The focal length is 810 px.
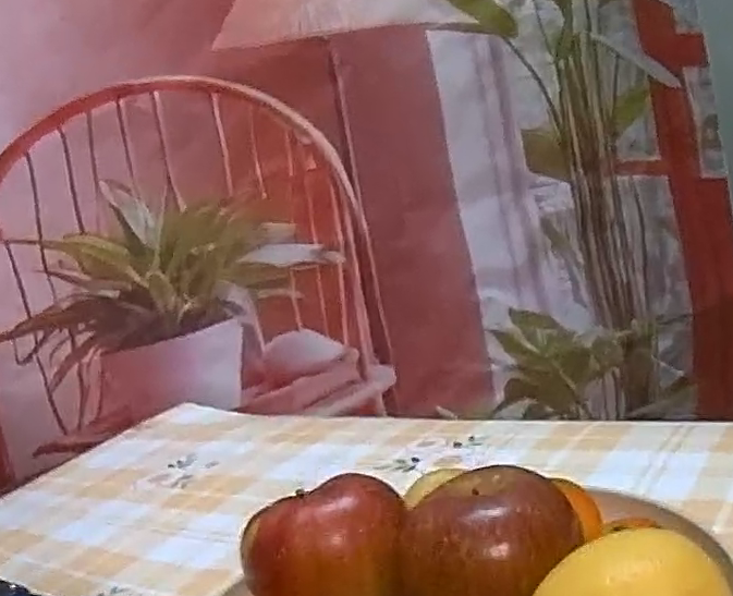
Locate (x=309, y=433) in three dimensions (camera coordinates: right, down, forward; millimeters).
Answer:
(-41, 95, 574)

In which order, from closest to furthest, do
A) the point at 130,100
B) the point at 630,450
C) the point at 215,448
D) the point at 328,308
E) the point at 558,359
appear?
the point at 630,450 < the point at 215,448 < the point at 130,100 < the point at 328,308 < the point at 558,359

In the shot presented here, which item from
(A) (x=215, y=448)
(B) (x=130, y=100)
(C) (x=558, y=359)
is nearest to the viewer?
(A) (x=215, y=448)

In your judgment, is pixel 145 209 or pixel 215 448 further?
pixel 145 209

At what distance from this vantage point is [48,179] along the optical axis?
28.68 inches

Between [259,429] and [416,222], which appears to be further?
[416,222]

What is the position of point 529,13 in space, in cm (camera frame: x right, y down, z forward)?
(17.7, -33.2, 88.2)

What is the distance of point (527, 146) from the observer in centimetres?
89.5

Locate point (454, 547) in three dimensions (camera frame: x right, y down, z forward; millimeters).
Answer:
(27, 77, 243)

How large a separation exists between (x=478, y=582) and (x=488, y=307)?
0.675 metres

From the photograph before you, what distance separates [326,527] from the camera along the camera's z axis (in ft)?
0.879

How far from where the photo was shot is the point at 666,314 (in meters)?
0.964

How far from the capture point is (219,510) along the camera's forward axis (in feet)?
1.521

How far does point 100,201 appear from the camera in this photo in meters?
0.748

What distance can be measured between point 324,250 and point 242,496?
1.264 feet

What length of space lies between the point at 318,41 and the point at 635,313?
48.9cm

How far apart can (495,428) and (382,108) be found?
44.3 cm

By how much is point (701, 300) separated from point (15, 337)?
800mm

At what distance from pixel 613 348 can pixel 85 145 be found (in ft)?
2.082

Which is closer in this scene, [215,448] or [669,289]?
[215,448]

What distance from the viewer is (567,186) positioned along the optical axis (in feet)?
3.001

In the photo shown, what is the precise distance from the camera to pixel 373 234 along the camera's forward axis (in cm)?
84.6

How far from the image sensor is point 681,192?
96.0 centimetres
